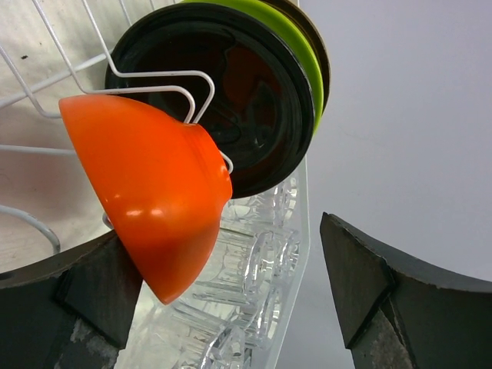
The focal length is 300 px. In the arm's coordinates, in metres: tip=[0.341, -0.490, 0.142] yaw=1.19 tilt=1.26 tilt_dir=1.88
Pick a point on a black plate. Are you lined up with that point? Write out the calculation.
Black plate: pixel (258, 118)
Where the gripper would land if lowered vertically: (56, 209)
Error right in the image: about 0.088 m
Error up in the image: about 0.060 m
Image right, in the arm's axes = (cos(yaw), sin(yaw)) = (cos(1.19), sin(1.19)) = (0.372, 0.928)
Image up, in the arm's axes = (-sin(yaw), cos(yaw)) = (-0.928, 0.372)
Move = error right * image right + error up * image up = 0.088 * (0.372, 0.928) + 0.060 * (-0.928, 0.372) = (-0.023, 0.104) m
New position = tip + move = (0.341, -0.490) + (-0.023, 0.104) = (0.318, -0.386) m
Distance to move = sqrt((-0.023)^2 + 0.104^2) = 0.107 m
Lined up (within 0.02 m)? 0.107 >= 0.02, so no
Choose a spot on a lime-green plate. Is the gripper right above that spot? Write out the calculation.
Lime-green plate: pixel (269, 15)
Where the gripper would land if lowered vertically: (56, 209)
Error right in the image: about 0.071 m
Error up in the image: about 0.124 m
Image right, in the arm's axes = (cos(yaw), sin(yaw)) = (cos(1.19), sin(1.19)) = (0.372, 0.928)
Image up, in the arm's axes = (-sin(yaw), cos(yaw)) = (-0.928, 0.372)
Move = error right * image right + error up * image up = 0.071 * (0.372, 0.928) + 0.124 * (-0.928, 0.372) = (-0.089, 0.112) m
New position = tip + move = (0.341, -0.490) + (-0.089, 0.112) = (0.252, -0.378) m
Distance to move = sqrt((-0.089)^2 + 0.112^2) = 0.143 m
Lined up (within 0.02 m)? 0.143 >= 0.02, so no
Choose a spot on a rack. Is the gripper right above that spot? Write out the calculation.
Rack: pixel (57, 44)
Where the gripper would land if lowered vertically: (56, 209)
Error right in the image: about 0.002 m
Error up in the image: about 0.100 m
Image right, in the arm's axes = (cos(yaw), sin(yaw)) = (cos(1.19), sin(1.19)) = (0.372, 0.928)
Image up, in the arm's axes = (-sin(yaw), cos(yaw)) = (-0.928, 0.372)
Move = error right * image right + error up * image up = 0.002 * (0.372, 0.928) + 0.100 * (-0.928, 0.372) = (-0.092, 0.039) m
New position = tip + move = (0.341, -0.490) + (-0.092, 0.039) = (0.249, -0.451) m
Distance to move = sqrt((-0.092)^2 + 0.039^2) = 0.100 m
Lined up (within 0.02 m)? 0.100 >= 0.02, so no
